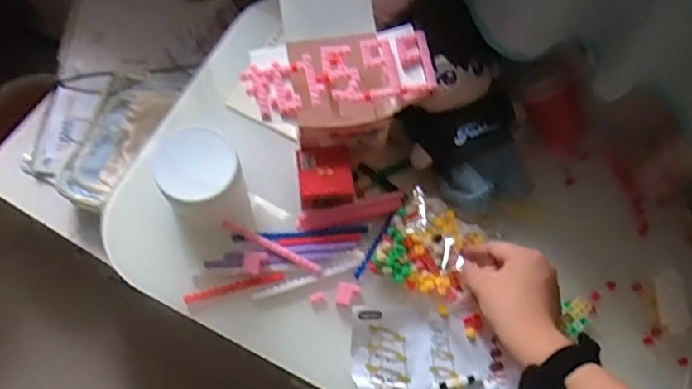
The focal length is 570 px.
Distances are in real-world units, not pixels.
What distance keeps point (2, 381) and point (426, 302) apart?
3.826ft

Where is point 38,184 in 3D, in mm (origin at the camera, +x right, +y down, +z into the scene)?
(-407, -14, 752)

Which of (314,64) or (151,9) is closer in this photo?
(314,64)

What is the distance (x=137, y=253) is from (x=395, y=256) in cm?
25.2

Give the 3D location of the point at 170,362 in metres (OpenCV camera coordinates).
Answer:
(-0.427, 0.409, 1.379)

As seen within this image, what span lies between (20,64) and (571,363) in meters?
1.43

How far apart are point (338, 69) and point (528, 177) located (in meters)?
0.23

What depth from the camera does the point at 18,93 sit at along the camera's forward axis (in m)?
1.07

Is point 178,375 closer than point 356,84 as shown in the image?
No

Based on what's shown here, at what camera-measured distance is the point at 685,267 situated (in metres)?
0.58

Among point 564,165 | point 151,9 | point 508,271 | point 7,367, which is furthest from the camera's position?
point 7,367

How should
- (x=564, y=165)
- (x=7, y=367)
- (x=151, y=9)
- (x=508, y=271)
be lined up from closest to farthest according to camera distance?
(x=508, y=271) < (x=564, y=165) < (x=151, y=9) < (x=7, y=367)

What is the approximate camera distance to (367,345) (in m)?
0.53

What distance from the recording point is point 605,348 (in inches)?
21.89

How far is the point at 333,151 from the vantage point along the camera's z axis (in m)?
0.56

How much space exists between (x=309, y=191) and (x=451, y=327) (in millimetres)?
192

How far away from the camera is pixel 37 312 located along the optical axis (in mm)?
1310

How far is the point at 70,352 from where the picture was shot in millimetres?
1348

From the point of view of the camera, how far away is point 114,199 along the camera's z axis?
57.3cm

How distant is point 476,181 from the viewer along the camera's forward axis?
0.56m

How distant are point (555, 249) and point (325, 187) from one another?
25.5 cm

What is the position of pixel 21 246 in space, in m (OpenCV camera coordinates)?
(-0.732, 0.117, 1.284)
